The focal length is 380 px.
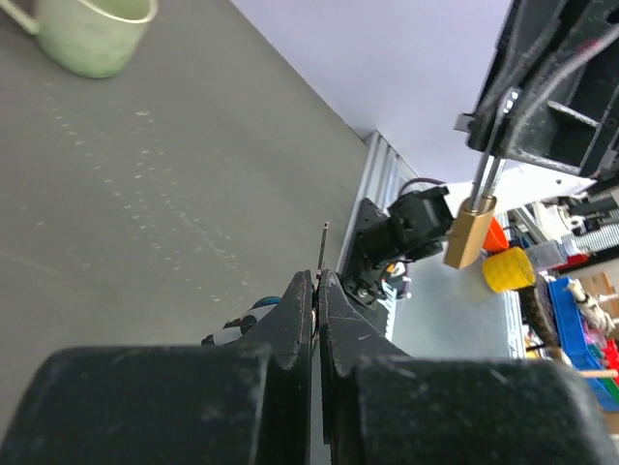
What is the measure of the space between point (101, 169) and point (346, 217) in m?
0.362

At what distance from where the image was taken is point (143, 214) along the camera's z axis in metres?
0.373

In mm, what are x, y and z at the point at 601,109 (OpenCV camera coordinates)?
(131, -56, 171)

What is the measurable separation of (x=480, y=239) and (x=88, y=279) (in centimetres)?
30.6

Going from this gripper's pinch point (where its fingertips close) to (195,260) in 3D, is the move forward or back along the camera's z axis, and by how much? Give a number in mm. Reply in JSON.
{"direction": "forward", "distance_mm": 245}

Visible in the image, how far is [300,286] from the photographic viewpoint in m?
0.125

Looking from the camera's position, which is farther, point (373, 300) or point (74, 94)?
point (373, 300)

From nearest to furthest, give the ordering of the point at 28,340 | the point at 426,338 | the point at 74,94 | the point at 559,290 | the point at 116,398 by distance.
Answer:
the point at 116,398 → the point at 28,340 → the point at 74,94 → the point at 426,338 → the point at 559,290

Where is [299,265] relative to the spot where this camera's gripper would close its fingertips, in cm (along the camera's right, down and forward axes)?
(-2.1, 2.4, 34.6)

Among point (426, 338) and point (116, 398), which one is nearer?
point (116, 398)

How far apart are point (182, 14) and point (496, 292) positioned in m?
0.859

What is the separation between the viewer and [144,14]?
37.1 cm

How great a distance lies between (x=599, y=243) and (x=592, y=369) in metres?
3.132

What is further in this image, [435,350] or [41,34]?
[435,350]

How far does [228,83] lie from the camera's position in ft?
1.771

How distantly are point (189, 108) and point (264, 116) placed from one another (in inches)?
5.07

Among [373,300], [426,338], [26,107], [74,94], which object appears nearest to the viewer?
[26,107]

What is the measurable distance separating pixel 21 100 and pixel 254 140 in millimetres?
265

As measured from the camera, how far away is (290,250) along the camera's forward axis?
496mm

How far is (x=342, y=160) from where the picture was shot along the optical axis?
670mm

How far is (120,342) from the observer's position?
1.030 ft

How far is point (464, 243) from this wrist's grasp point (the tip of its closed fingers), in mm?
64

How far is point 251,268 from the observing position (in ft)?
1.442

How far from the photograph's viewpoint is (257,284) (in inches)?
17.22

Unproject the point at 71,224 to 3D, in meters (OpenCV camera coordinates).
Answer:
(-0.210, -0.008, 0.323)

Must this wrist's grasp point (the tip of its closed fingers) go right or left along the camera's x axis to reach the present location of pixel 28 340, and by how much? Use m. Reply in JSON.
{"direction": "left", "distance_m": 0.210}

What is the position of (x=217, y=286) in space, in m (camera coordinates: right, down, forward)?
(-0.103, 0.056, 0.400)
